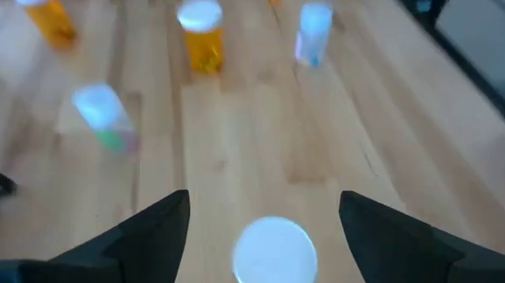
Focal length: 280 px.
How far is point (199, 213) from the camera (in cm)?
23.7
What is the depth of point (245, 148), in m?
0.271
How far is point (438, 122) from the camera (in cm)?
28.9
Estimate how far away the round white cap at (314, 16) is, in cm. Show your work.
Physical size ~ 3.2 cm
Opposite edges: (300, 16), (332, 16)
Size in pixels = 332 - 300 = 32 px
Depth = focal length * physical size / size in pixels = 280 * 3.2 / 32 = 28.0 cm
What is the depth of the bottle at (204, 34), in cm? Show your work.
Physical size ~ 3.9 cm
Opposite edges: (185, 35), (222, 34)
Size in pixels = sqrt((222 - 185)**2 + (35 - 34)**2) = 37 px
Depth = focal length * physical size / size in pixels = 280 * 3.9 / 37 = 29.5 cm
